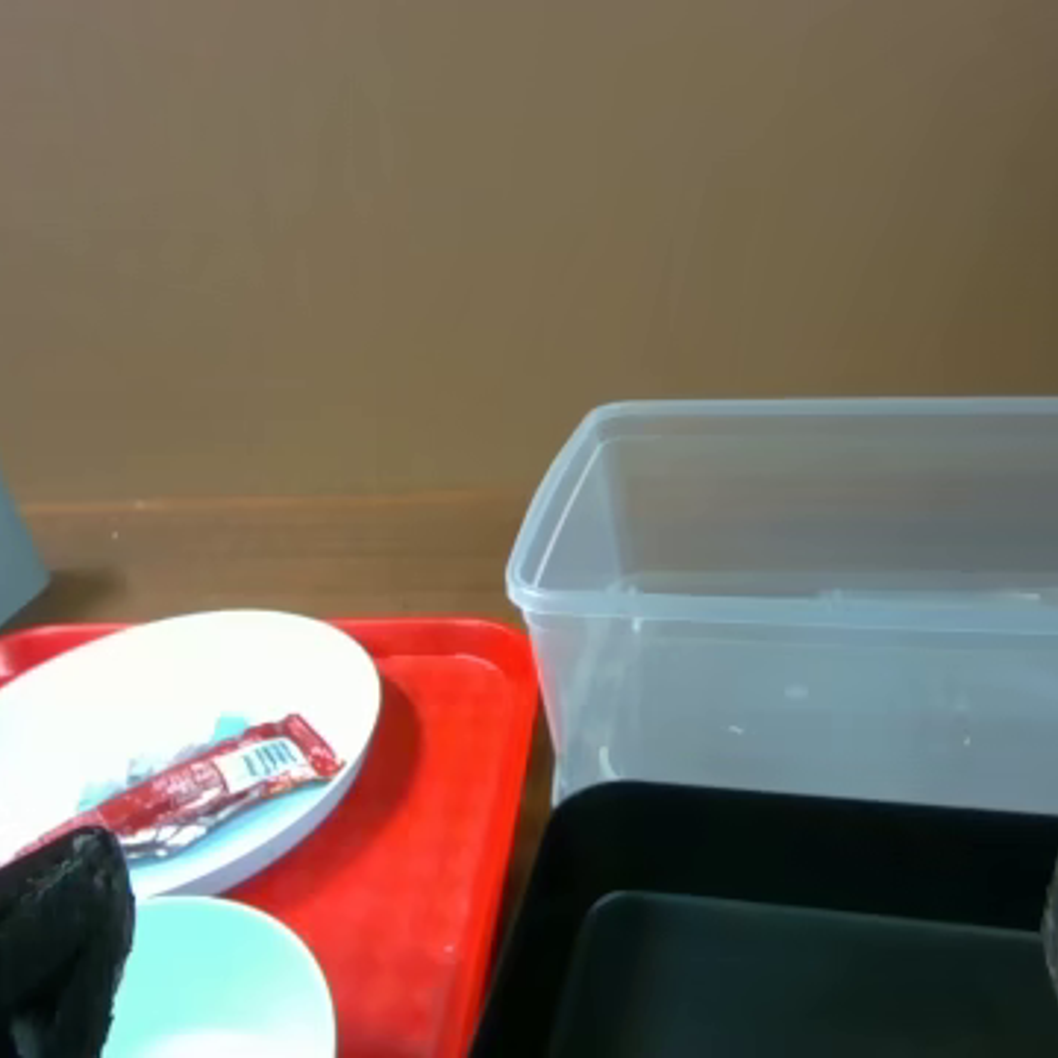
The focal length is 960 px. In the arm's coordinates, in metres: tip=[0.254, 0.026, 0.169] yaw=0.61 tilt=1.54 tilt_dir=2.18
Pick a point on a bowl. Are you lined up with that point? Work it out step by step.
Bowl: at (221, 997)
Going straight down, the gripper lands: below the picture
Error right in the picture ≈ -0.114 m
Error up in the picture ≈ 0.108 m
Picture right, in the arm's axes = (cos(yaw), sin(yaw)) = (cos(0.61), sin(0.61)) = (0.820, 0.573)
Picture up, in the arm's axes = (-sin(yaw), cos(yaw)) = (-0.573, 0.820)
Move = error right × picture right + error up × picture up = -0.114 × (0.820, 0.573) + 0.108 × (-0.573, 0.820) = (-0.155, 0.023) m
Target = tip + move = (0.254, 0.026) + (-0.155, 0.023) = (0.099, 0.049) m
Distance to move = √((-0.155)² + 0.023²) = 0.157 m
Lined up (within 0.02 m)? 0.157 ≥ 0.02, so no
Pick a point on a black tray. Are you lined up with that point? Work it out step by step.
Black tray: at (750, 924)
Going straight down, the gripper lands: below the picture
Error right in the picture ≈ 0.038 m
Error up in the picture ≈ 0.148 m
Picture right, in the arm's axes = (cos(yaw), sin(yaw)) = (cos(0.61), sin(0.61)) = (0.820, 0.573)
Picture up, in the arm's axes = (-sin(yaw), cos(yaw)) = (-0.573, 0.820)
Move = error right × picture right + error up × picture up = 0.038 × (0.820, 0.573) + 0.148 × (-0.573, 0.820) = (-0.054, 0.143) m
Target = tip + move = (0.254, 0.026) + (-0.054, 0.143) = (0.200, 0.169) m
Distance to move = √((-0.054)² + 0.143²) = 0.153 m
Lined up (within 0.02 m)? 0.153 ≥ 0.02, so no
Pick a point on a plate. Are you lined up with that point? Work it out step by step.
Plate: at (163, 689)
Going straight down, the gripper lands: below the picture
Error right in the picture ≈ -0.210 m
Error up in the picture ≈ 0.287 m
Picture right, in the arm's axes = (cos(yaw), sin(yaw)) = (cos(0.61), sin(0.61)) = (0.820, 0.573)
Picture up, in the arm's axes = (-sin(yaw), cos(yaw)) = (-0.573, 0.820)
Move = error right × picture right + error up × picture up = -0.210 × (0.820, 0.573) + 0.287 × (-0.573, 0.820) = (-0.337, 0.115) m
Target = tip + move = (0.254, 0.026) + (-0.337, 0.115) = (-0.083, 0.141) m
Distance to move = √((-0.337)² + 0.115²) = 0.356 m
Lined up (within 0.02 m)? 0.356 ≥ 0.02, so no
